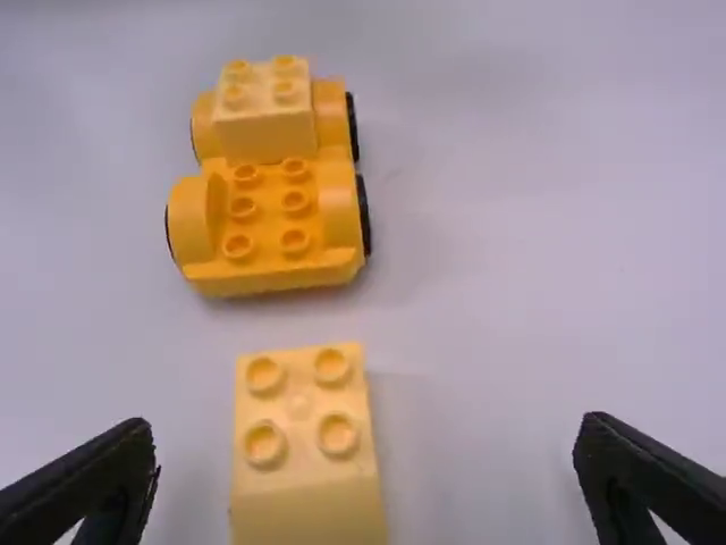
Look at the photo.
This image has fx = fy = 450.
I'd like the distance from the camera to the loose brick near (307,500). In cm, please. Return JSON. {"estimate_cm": 9.1}
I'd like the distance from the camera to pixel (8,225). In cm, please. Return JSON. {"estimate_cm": 17.3}
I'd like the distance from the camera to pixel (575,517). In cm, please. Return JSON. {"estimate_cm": 10.4}
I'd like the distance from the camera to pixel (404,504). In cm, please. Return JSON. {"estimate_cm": 10.7}
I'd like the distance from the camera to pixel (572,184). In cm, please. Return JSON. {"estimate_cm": 16.9}
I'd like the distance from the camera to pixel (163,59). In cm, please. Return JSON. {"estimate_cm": 24.4}
